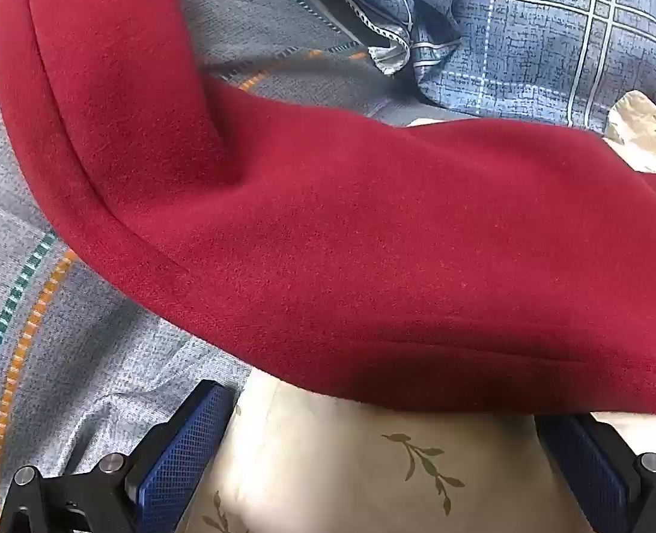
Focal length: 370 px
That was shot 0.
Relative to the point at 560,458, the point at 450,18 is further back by 89 mm.
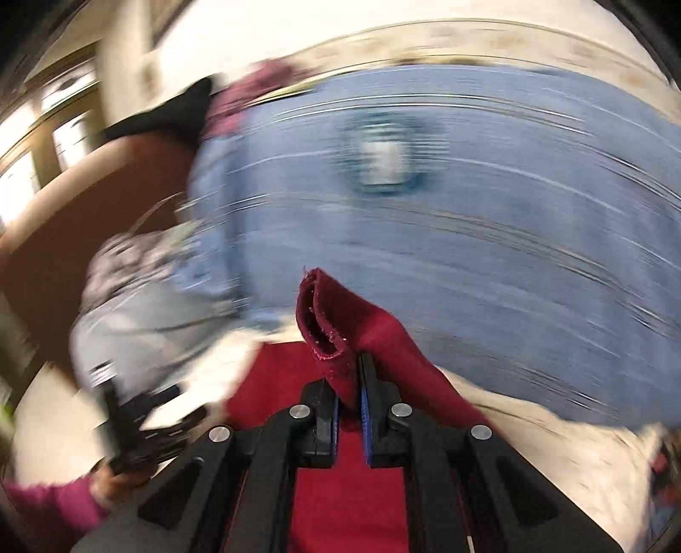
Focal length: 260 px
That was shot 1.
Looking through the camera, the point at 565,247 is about 207 mm away.
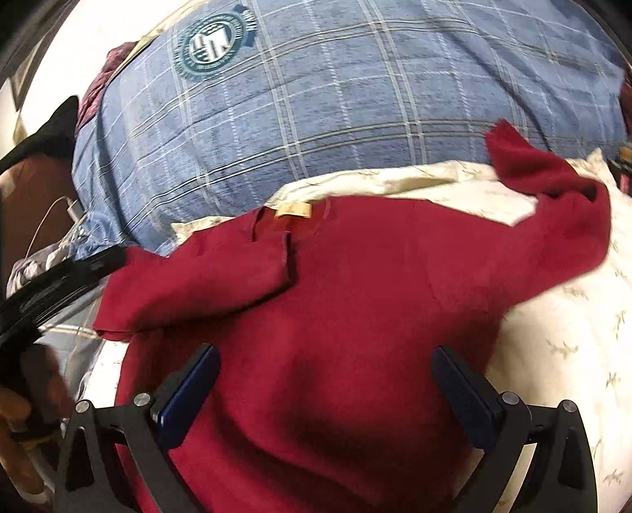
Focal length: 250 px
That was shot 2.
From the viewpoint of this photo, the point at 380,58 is 237 mm away.
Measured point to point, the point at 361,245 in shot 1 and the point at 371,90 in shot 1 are 222 mm apart.
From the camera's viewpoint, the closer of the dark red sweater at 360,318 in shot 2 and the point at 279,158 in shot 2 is the dark red sweater at 360,318 in shot 2.
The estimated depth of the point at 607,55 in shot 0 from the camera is 150 mm.
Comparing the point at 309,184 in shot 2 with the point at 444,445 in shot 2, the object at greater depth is the point at 309,184 in shot 2.
